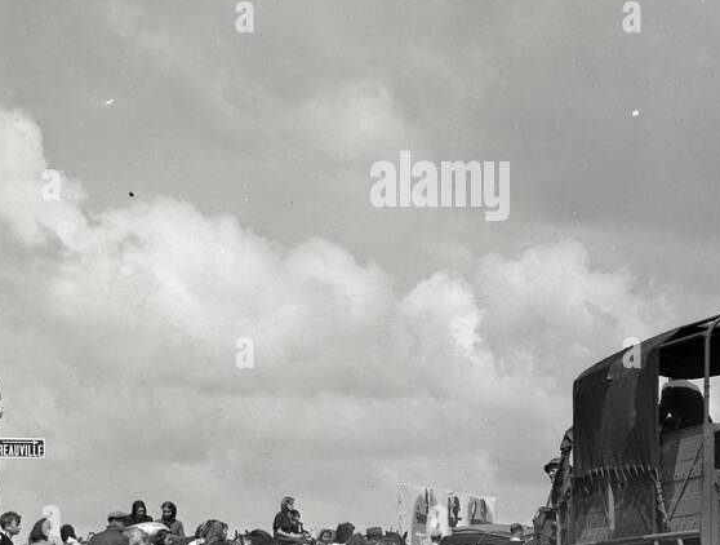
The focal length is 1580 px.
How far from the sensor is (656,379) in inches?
525

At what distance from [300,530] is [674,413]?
7.23m

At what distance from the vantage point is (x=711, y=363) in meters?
14.1

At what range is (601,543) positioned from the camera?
46.5 ft

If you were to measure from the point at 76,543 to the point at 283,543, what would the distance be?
2.59 metres

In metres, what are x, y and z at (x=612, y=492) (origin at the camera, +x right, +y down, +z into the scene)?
(2.28, 1.99, 14.21)

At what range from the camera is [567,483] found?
15.8m

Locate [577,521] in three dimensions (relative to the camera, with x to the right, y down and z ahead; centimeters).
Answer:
(210, 240, 1524)

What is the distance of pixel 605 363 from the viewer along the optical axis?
1480cm

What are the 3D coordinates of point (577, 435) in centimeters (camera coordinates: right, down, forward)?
(212, 159, 1532)

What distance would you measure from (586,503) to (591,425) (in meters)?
0.75

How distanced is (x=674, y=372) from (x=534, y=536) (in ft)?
8.15

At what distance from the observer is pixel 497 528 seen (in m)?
23.0

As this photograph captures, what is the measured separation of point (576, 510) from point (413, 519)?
6.39 metres

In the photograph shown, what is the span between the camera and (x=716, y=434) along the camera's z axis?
14.4 m

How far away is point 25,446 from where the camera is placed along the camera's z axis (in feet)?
47.1

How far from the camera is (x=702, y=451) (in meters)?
12.3
